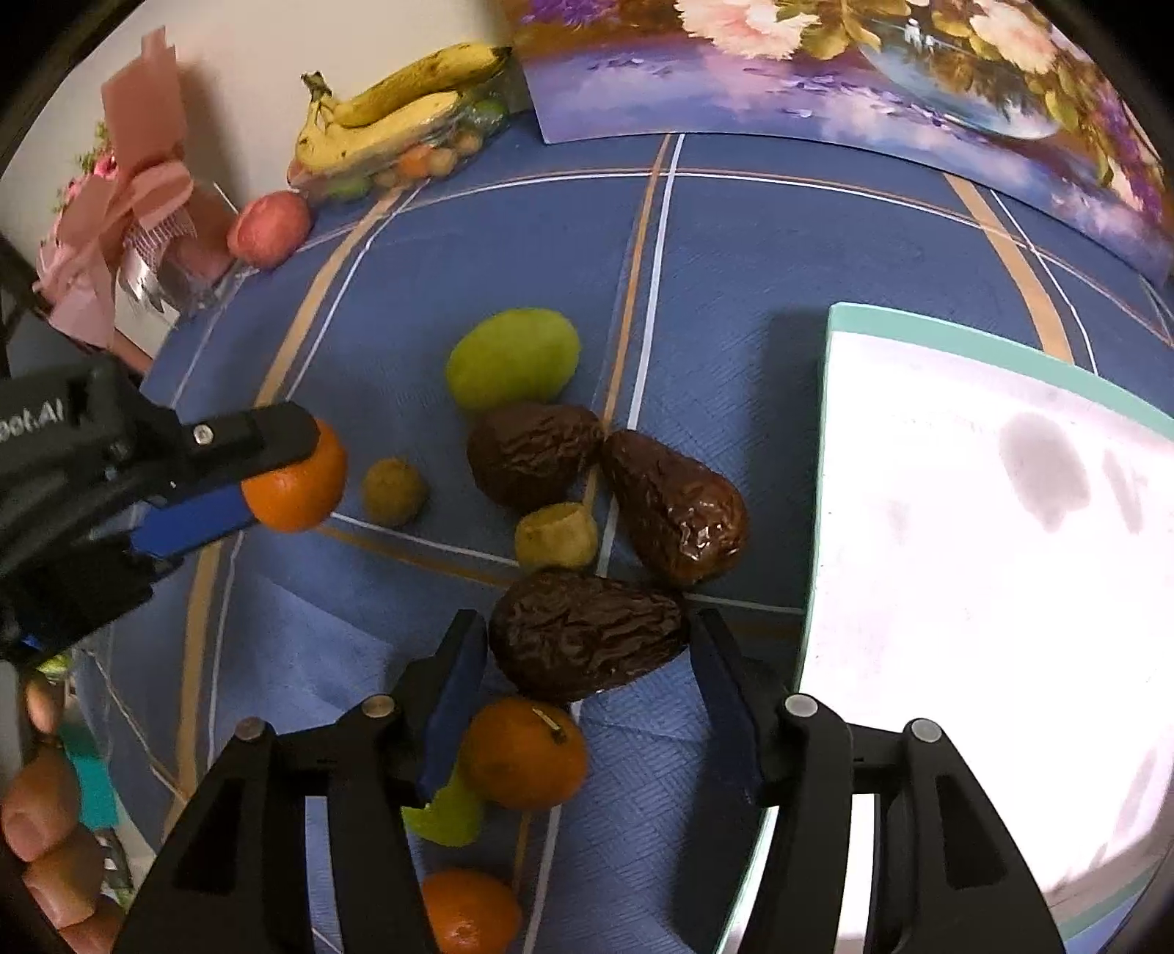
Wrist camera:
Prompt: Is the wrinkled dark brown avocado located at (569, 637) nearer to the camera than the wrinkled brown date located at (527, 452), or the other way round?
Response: wrinkled dark brown avocado

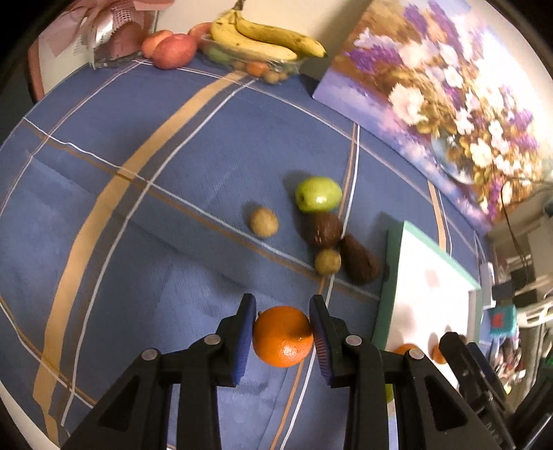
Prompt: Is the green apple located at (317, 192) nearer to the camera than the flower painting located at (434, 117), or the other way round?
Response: green apple

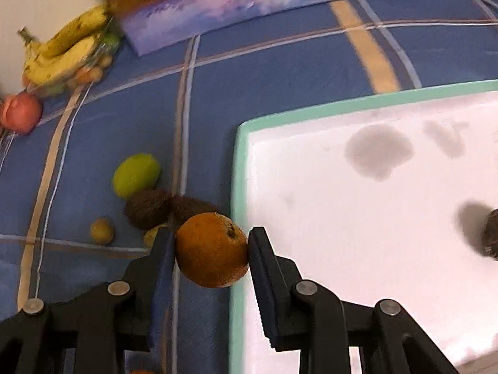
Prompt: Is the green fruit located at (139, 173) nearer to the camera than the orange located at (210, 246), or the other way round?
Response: orange

